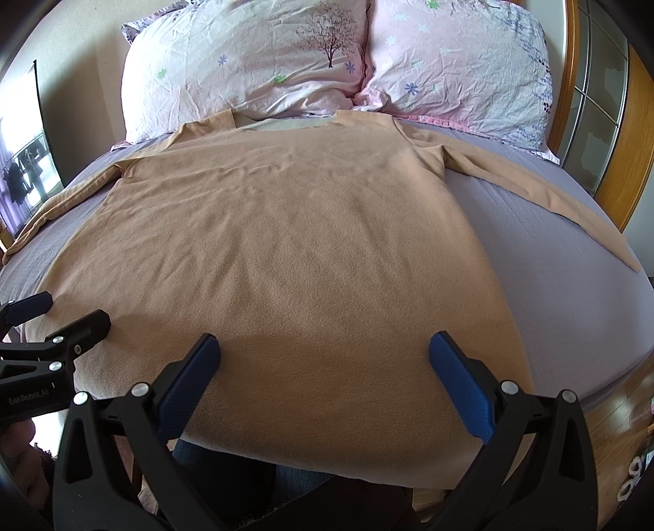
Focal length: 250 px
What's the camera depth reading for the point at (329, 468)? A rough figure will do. 4 inches
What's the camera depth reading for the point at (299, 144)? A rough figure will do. 11 inches
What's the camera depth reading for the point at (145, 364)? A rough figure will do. 4 inches
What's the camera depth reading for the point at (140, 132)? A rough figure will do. 14 inches
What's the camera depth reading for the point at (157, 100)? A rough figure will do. 12 inches
